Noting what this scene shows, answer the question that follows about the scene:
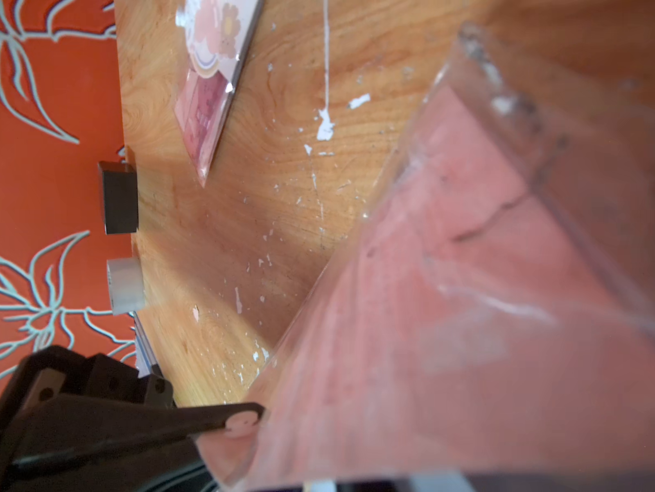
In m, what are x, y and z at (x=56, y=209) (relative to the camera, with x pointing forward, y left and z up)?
(0.497, 0.505, 0.064)

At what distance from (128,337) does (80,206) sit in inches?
11.45

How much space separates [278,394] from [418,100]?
110 millimetres

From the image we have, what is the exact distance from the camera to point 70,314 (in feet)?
1.796

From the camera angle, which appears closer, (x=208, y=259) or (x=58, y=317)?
(x=208, y=259)

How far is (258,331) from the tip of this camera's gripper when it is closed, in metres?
0.104

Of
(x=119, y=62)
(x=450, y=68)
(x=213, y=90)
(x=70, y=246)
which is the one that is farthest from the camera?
(x=70, y=246)

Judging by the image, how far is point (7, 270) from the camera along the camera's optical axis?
0.472 metres

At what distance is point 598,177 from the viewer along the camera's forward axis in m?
0.063

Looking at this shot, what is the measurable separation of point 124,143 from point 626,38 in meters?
0.644

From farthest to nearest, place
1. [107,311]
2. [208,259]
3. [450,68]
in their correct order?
[107,311] → [208,259] → [450,68]

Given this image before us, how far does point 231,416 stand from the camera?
0.340ft

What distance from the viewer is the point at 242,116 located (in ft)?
0.580

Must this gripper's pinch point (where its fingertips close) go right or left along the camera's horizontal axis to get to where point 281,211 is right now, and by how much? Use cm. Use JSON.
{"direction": "left", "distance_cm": 2.5}

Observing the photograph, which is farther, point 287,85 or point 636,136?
point 287,85

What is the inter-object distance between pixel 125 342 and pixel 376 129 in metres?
0.757

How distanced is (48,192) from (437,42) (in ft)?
2.215

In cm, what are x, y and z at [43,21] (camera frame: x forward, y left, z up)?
(43.6, 47.2, 34.7)

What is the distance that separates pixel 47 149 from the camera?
0.472m

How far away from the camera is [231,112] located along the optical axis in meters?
0.187

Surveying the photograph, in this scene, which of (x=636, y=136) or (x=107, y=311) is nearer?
(x=636, y=136)

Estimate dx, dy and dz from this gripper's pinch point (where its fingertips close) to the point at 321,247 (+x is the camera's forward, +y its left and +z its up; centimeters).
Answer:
(3.8, 0.1, 4.8)

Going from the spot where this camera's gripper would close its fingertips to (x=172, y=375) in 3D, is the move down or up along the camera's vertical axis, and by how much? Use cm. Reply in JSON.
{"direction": "down", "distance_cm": 12.5}

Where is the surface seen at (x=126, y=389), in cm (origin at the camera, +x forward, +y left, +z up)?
(13.7, 10.1, -6.7)

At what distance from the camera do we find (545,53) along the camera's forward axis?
6.7cm

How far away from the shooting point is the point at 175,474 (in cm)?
9.0

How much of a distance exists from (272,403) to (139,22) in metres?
0.466
